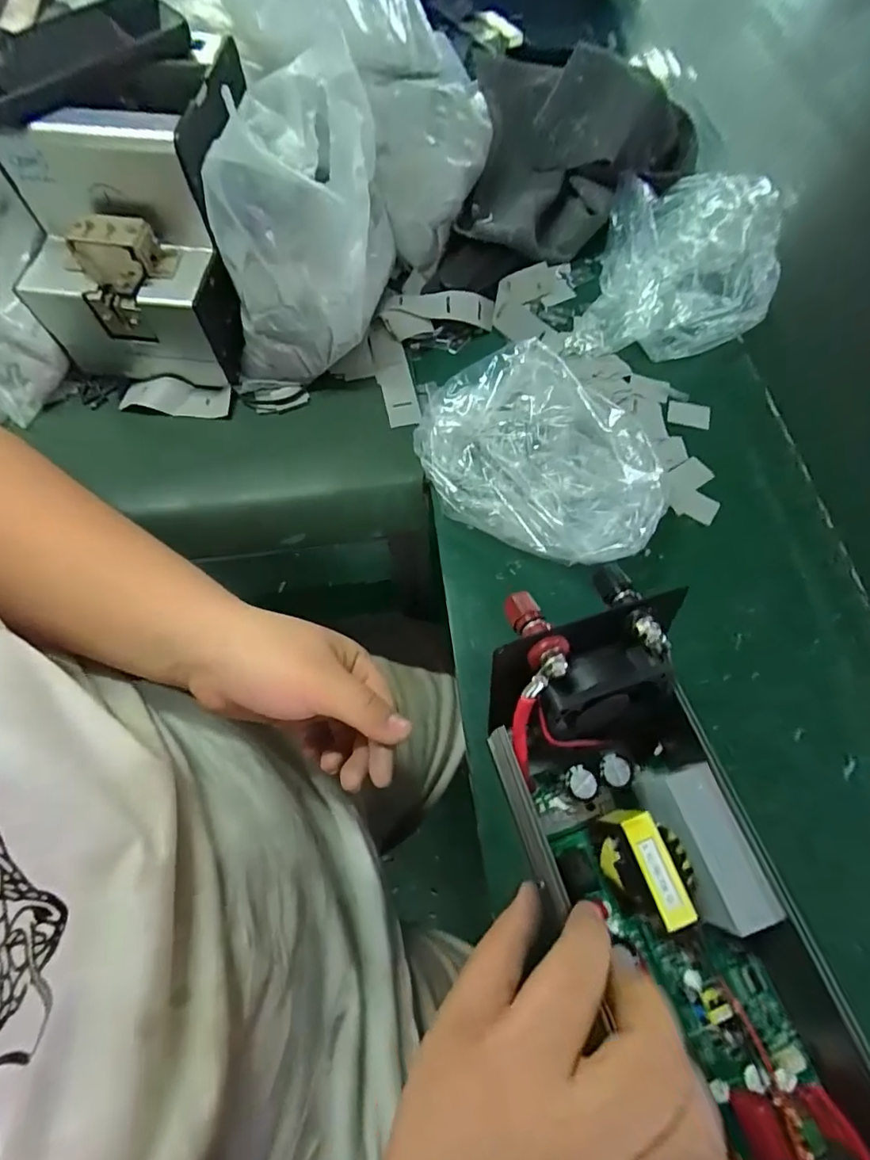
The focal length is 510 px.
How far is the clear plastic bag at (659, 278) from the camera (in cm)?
42.7
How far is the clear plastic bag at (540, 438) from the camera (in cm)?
36.6
